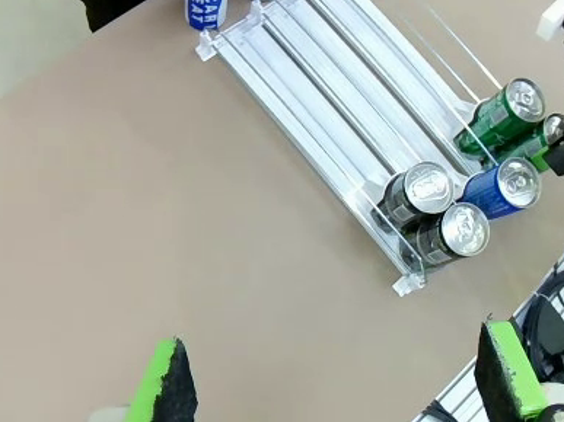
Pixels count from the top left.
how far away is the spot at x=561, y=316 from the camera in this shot 29.9 inches.
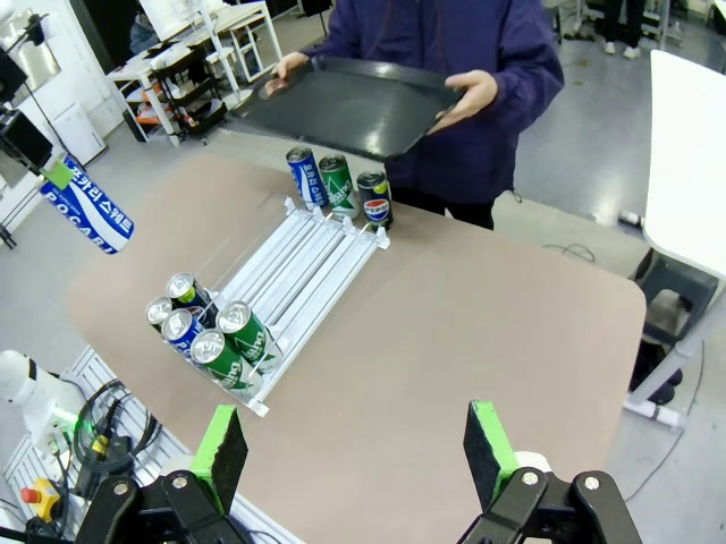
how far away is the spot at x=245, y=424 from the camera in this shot 23.3 inches.
